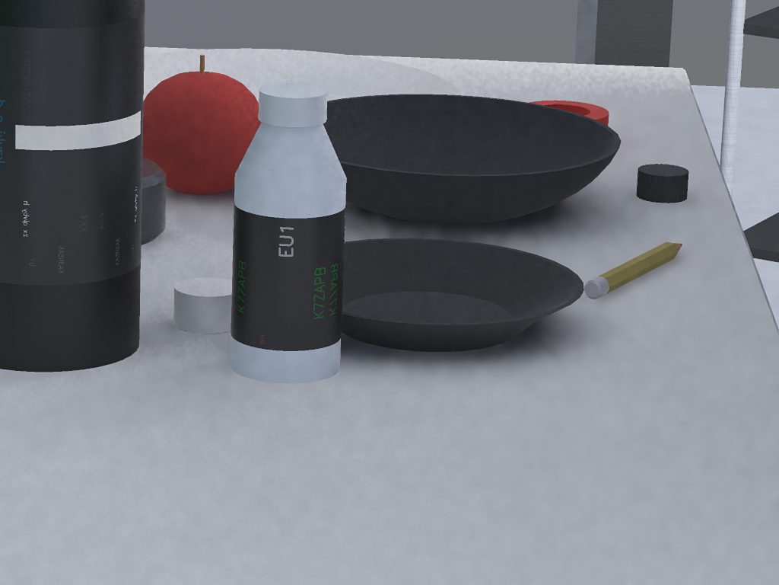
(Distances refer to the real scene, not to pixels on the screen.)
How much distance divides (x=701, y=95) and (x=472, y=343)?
4.746 m

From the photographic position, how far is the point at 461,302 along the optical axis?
5.030 ft

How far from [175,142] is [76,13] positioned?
318 mm

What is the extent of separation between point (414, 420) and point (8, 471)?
0.605 ft

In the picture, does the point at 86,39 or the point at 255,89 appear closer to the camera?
the point at 86,39

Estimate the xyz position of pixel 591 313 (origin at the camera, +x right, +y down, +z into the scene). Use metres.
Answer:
(0.097, 0.010, 1.538)

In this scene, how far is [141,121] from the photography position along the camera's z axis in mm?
1425

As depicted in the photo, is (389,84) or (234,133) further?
(389,84)

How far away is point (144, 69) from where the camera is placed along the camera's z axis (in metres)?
1.956

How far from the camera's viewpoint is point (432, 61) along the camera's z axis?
6.813 feet

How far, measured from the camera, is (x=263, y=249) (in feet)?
4.596

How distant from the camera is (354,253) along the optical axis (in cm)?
155.8

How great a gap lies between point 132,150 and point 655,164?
0.436 meters

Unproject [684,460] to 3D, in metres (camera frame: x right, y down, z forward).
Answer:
(0.123, 0.070, 1.336)

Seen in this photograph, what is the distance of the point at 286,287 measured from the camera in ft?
4.604

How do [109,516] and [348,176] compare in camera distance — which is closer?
[109,516]

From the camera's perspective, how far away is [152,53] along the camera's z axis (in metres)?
2.067

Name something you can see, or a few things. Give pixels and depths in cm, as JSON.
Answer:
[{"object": "pencil", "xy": [631, 270], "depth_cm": 158.9}, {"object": "bowl", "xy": [463, 149], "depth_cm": 178.8}]
